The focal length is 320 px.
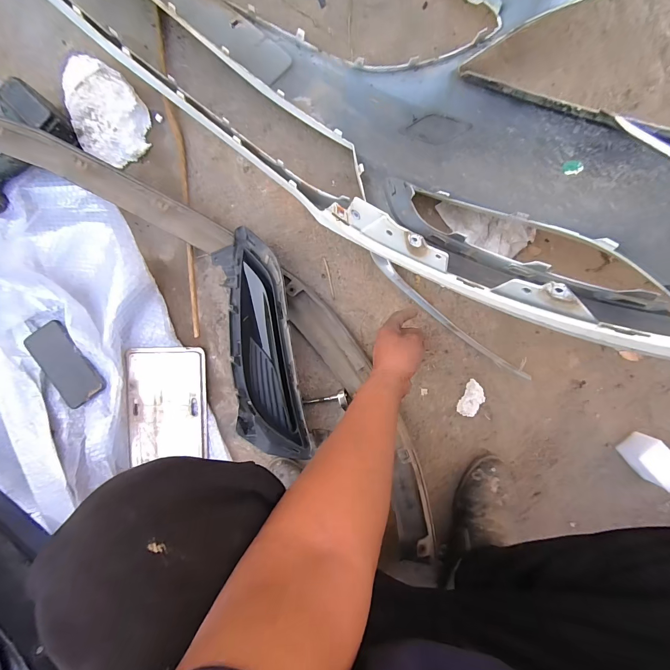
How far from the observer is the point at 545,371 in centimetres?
59.9

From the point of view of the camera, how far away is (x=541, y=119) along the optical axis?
21.30 inches

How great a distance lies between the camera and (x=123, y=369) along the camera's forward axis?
621 millimetres

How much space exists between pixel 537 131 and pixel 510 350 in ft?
1.24

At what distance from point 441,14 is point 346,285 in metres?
0.54

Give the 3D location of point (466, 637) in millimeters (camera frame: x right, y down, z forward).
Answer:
(113, 259, 278)

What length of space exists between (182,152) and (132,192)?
0.443ft

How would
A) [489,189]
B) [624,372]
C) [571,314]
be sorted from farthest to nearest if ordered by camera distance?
[624,372] > [489,189] > [571,314]

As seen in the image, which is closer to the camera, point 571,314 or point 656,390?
point 571,314

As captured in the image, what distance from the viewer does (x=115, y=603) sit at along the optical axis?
19.5 centimetres

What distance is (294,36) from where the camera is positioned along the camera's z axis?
0.61m

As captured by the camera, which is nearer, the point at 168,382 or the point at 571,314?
the point at 571,314

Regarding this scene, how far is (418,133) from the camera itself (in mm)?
586

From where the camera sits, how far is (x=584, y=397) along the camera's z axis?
59.8 centimetres

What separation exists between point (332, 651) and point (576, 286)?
44.5 centimetres

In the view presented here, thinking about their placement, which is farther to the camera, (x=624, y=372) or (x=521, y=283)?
(x=624, y=372)

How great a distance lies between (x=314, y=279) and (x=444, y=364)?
29.5 cm

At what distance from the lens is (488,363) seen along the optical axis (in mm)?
600

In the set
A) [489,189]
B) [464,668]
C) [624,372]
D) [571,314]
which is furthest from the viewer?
[624,372]

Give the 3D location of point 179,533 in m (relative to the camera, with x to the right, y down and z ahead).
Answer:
(-0.106, 0.135, 0.220)

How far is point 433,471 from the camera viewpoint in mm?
603

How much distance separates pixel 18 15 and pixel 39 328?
616 mm

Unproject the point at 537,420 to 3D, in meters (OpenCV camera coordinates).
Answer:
(0.373, 0.157, 0.595)
